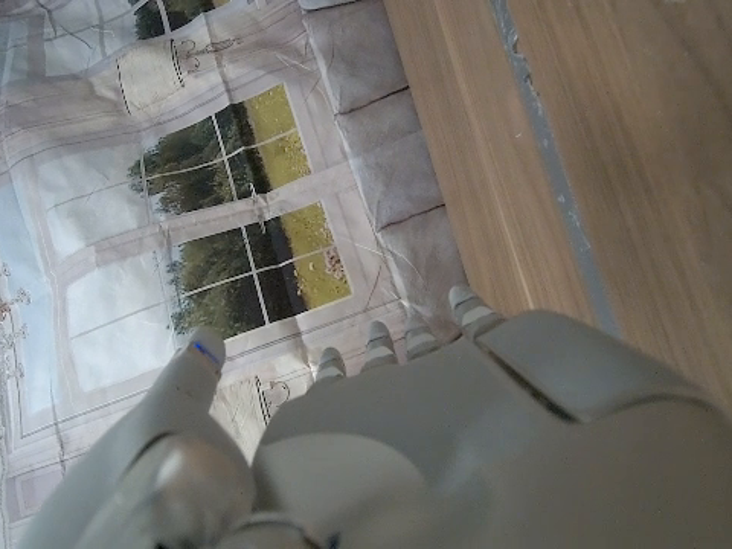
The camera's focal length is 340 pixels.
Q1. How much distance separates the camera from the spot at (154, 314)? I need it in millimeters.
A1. The camera is 440 millimeters from the spot at (154, 314).

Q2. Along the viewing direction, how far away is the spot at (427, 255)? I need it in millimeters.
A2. I'd say 510 millimeters.

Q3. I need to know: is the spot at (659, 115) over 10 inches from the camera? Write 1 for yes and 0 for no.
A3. 0

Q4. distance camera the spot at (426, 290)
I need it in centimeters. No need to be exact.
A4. Estimated at 50 centimeters.

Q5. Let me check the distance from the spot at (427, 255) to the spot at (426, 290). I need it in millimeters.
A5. They're about 47 millimeters apart.

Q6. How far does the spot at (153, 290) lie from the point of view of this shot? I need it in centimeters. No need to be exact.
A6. 45 centimeters from the camera.

